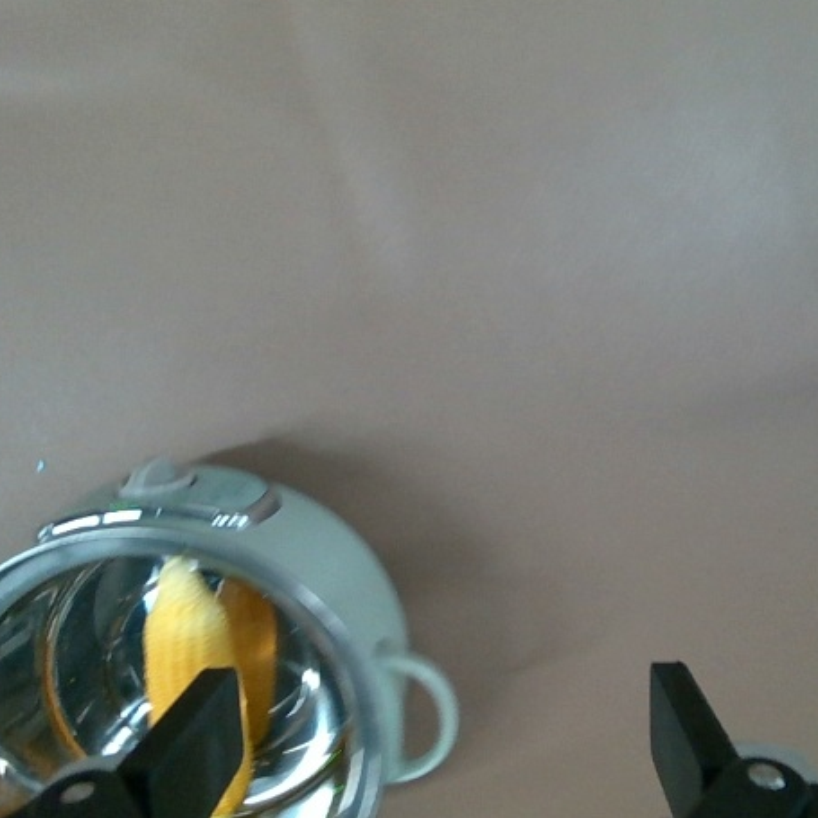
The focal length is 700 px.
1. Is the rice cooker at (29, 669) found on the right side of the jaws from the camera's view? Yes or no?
No
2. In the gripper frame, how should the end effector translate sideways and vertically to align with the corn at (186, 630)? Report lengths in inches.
Left: 5.5 inches; down: 2.5 inches
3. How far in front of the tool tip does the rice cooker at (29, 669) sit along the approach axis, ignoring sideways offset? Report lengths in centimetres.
20.6 centimetres
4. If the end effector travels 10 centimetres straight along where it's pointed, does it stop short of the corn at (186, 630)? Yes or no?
Yes
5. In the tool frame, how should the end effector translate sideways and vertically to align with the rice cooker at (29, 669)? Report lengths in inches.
Left: 9.6 inches; down: 4.0 inches
